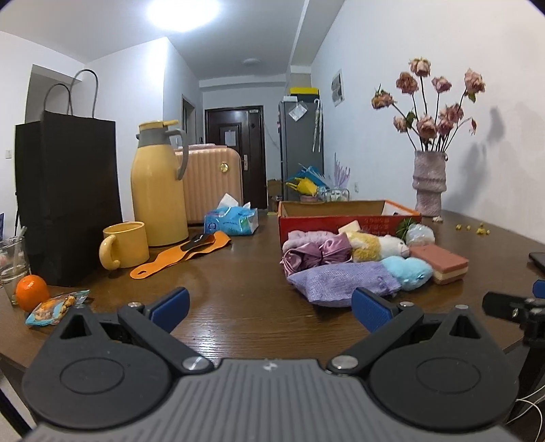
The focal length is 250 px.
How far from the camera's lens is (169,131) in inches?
22.26

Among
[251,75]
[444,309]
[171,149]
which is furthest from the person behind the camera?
[251,75]

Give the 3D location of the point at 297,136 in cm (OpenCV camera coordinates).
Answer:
(33.7, -119.6, 321.7)

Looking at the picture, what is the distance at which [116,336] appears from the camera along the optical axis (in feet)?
0.258

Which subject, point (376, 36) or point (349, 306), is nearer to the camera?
point (349, 306)

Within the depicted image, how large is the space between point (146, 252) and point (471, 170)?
3.704 feet

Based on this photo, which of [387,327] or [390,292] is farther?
[390,292]

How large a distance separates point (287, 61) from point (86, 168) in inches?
166.66

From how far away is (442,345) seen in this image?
57 mm

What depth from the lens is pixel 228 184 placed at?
0.756 meters

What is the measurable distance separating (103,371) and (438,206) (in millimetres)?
998

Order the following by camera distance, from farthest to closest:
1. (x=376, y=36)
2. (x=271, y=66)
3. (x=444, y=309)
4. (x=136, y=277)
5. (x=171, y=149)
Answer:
(x=271, y=66)
(x=376, y=36)
(x=171, y=149)
(x=136, y=277)
(x=444, y=309)

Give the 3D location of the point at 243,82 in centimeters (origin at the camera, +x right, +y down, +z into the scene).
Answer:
(-53.9, -278.8, 432.1)

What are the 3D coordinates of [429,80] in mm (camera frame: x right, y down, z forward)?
(768, -713, 908)

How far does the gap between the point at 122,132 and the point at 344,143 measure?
261.9cm

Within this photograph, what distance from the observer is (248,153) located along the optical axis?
491.7cm

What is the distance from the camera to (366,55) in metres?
1.535

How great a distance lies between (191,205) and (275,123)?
4499mm

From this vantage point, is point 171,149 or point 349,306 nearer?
point 349,306

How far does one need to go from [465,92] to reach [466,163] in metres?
0.319

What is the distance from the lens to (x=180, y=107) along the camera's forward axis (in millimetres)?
3272

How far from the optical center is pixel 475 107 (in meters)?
0.659

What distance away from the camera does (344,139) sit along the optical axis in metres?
2.368
